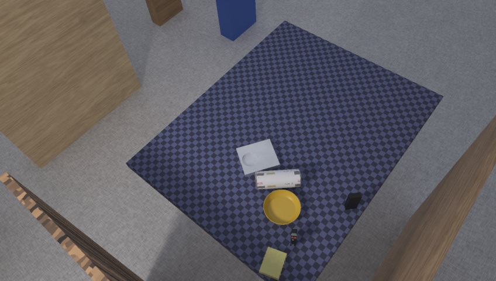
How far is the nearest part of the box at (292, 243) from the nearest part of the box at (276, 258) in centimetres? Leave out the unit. 2.7
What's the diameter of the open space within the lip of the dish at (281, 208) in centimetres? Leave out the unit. 10.3
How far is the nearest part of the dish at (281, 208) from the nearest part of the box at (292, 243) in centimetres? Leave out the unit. 2.4
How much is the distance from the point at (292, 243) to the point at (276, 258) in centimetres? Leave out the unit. 5.7
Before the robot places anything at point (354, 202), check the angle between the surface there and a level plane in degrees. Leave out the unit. 90
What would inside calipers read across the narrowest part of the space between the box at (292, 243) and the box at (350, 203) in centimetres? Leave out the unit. 16.2
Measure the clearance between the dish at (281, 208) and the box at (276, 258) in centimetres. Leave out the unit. 6.6
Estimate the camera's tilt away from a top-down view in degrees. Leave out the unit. 33
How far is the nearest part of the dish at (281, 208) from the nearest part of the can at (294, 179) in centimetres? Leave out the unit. 0.7
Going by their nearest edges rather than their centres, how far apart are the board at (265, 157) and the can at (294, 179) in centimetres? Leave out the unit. 1.3
